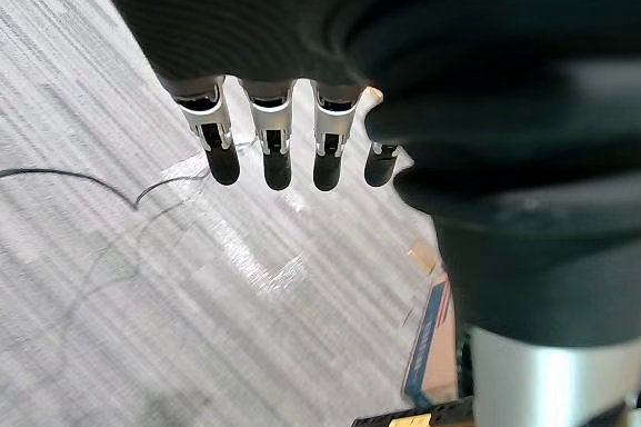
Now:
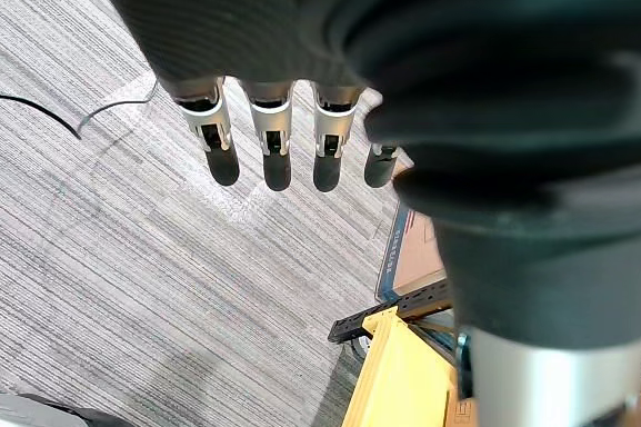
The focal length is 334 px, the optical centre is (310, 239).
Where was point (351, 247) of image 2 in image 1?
[377, 334]
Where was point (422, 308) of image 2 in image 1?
[459, 424]
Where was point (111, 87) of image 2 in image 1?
[171, 162]
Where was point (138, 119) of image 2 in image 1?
[190, 192]
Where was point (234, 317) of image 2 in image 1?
[250, 400]
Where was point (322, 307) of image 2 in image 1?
[343, 400]
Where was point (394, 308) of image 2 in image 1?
[427, 417]
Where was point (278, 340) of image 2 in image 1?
out of view
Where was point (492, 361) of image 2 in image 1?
on the gripper
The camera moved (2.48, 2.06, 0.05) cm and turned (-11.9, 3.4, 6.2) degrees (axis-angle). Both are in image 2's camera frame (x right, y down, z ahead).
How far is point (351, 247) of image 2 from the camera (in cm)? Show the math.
In image 1: (377, 334)
Lens distortion: small
Corrected for the turn = (377, 334) rotated by (11.9, -3.4, -6.2) degrees = (360, 255)
Shift in x = 360 − 351 = 9 px, too small to triangulate
Depth by eye ≈ 87.3 cm
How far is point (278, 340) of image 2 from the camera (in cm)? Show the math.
In image 1: out of view, so can't triangulate
Depth by eye ≈ 66.2 cm
